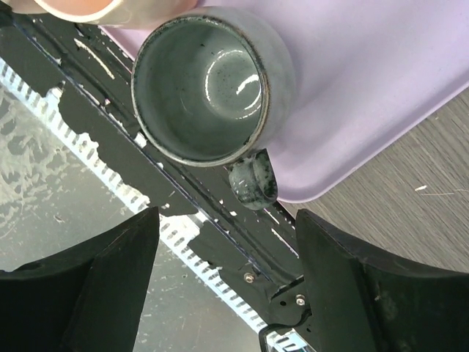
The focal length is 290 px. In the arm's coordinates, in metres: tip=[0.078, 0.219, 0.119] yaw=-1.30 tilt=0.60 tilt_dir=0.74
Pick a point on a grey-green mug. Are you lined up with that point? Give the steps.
Grey-green mug: at (214, 75)
Going straight down, the gripper lands at: (241, 193)
Offset right in the picture: about -0.045 m
Offset up in the picture: about 0.067 m
Picture right, in the arm's axes = (cos(yaw), sin(yaw)) = (cos(-1.30), sin(-1.30)) = (0.267, -0.964)
Picture up, in the arm's axes = (-sin(yaw), cos(yaw)) = (0.964, 0.267)
Move = offset right * picture right + offset up * picture up = -0.045 * (0.267, -0.964) + 0.067 * (0.964, 0.267) = (0.053, 0.061) m
Target = tip + move = (0.078, 0.219) + (0.053, 0.061) = (0.131, 0.280) m
Distance to move = sqrt(0.053^2 + 0.061^2) = 0.081 m
Lined up (within 0.02 m)? 0.081 >= 0.02, so no
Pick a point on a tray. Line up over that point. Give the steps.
Tray: at (378, 64)
Going straight down, the gripper lands at: (241, 193)
Offset right in the picture: about 0.076 m
Offset up in the picture: about 0.075 m
Picture right, in the arm's axes = (cos(yaw), sin(yaw)) = (cos(-1.30), sin(-1.30)) = (0.267, -0.964)
Picture up, in the arm's axes = (-sin(yaw), cos(yaw)) = (0.964, 0.267)
Move = offset right * picture right + offset up * picture up = 0.076 * (0.267, -0.964) + 0.075 * (0.964, 0.267) = (0.093, -0.053) m
Target = tip + move = (0.078, 0.219) + (0.093, -0.053) = (0.171, 0.166) m
Distance to move = sqrt(0.093^2 + (-0.053)^2) = 0.107 m
Lined up already (within 0.02 m)? 0.107 >= 0.02, so no
